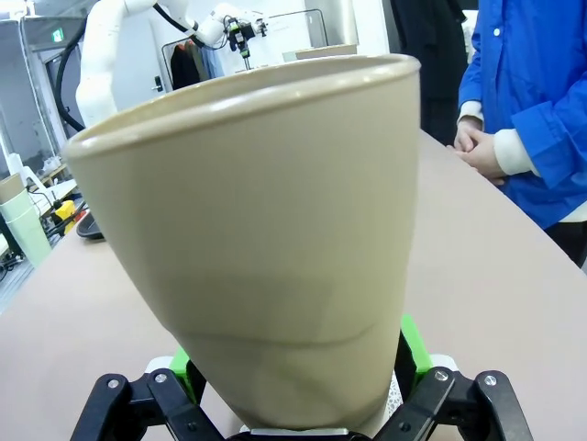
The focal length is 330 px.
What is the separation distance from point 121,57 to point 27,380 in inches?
179.17

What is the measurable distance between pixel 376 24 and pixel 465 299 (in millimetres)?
4567

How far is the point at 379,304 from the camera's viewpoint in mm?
74

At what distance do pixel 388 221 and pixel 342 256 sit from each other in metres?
0.011

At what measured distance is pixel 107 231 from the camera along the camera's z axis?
61 millimetres

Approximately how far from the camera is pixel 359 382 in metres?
0.089

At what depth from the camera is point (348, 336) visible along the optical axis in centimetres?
7.4

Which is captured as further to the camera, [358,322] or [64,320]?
[64,320]

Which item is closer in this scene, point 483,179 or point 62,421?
point 62,421

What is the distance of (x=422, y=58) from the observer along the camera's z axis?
1.906 meters

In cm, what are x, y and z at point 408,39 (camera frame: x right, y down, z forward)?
(78.9, -132.1, 198.0)

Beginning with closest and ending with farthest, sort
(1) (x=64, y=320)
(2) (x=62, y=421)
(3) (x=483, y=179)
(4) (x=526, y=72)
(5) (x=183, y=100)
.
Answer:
(5) (x=183, y=100) < (2) (x=62, y=421) < (1) (x=64, y=320) < (3) (x=483, y=179) < (4) (x=526, y=72)

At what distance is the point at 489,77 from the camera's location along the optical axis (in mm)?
483

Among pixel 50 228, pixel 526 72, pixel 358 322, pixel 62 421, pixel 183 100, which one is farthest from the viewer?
pixel 50 228

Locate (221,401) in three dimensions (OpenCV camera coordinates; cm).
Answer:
(-4.3, 10.1, 17.5)

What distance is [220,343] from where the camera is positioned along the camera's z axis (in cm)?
7.4

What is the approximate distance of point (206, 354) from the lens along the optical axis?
3.15 inches

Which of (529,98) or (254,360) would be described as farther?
(529,98)

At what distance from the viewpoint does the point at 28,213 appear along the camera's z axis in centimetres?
59.6

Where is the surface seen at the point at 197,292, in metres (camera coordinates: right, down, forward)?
(-0.019, 0.013, 0.064)

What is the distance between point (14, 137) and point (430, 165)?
12.296 ft

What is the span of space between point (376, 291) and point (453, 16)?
2.422m

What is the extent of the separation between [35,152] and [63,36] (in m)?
1.828
